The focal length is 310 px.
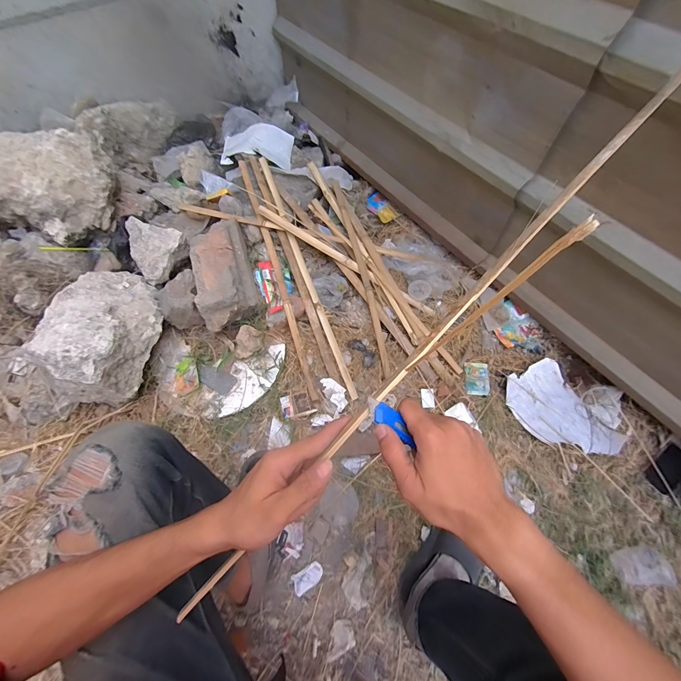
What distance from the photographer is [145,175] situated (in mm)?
1156

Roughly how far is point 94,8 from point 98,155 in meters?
0.472

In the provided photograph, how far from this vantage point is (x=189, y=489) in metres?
0.426

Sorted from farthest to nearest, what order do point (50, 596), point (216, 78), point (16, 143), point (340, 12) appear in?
point (216, 78) > point (340, 12) > point (16, 143) > point (50, 596)

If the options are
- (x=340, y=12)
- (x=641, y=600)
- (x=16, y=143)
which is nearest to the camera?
(x=641, y=600)

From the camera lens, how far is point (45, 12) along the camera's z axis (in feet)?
2.895

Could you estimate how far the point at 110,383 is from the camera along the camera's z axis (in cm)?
71.4

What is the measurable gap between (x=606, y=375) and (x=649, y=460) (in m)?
0.223

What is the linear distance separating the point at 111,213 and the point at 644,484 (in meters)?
1.640

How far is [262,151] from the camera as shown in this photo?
3.745ft

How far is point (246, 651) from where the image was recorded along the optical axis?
63.3cm

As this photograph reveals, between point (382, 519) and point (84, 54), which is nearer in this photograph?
point (382, 519)

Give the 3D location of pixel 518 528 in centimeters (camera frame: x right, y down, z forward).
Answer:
(14.8, 15.7, 25.6)

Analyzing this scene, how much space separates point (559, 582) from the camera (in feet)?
0.750

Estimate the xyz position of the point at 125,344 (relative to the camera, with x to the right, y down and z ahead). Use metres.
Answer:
(-0.520, 0.010, 0.740)

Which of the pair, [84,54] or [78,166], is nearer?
[78,166]

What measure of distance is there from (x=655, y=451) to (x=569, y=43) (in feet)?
3.046

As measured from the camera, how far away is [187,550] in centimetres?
28.0

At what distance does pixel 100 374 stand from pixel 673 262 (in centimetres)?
122.7

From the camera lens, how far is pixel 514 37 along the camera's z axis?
59.7 cm

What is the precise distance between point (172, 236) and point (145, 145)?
23.09 inches

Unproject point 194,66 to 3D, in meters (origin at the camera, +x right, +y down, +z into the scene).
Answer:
(-0.541, -1.011, 1.131)

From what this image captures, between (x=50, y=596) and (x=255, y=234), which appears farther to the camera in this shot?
(x=255, y=234)
